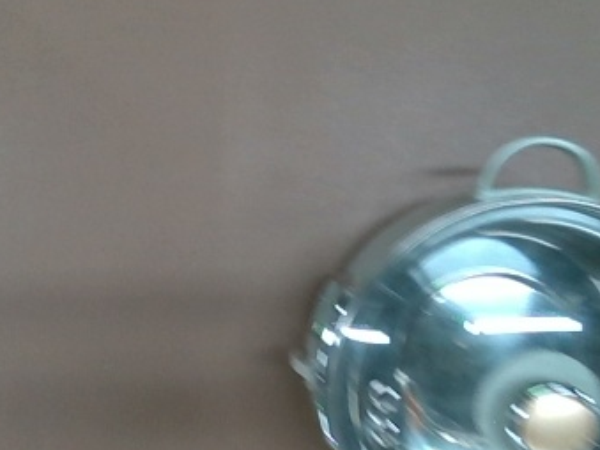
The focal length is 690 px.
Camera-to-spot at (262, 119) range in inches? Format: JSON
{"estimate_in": 21.5}
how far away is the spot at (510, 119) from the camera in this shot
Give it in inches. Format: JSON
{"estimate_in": 21.4}
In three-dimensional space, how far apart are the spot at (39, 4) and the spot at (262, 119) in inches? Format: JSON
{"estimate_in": 7.9}
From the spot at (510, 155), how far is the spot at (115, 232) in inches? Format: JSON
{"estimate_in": 12.4}
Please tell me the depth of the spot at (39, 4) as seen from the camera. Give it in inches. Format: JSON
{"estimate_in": 21.6}
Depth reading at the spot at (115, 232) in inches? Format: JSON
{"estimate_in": 21.8}
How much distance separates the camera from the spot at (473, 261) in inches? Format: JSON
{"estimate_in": 20.4}
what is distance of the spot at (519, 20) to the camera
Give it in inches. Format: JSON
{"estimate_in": 21.3}
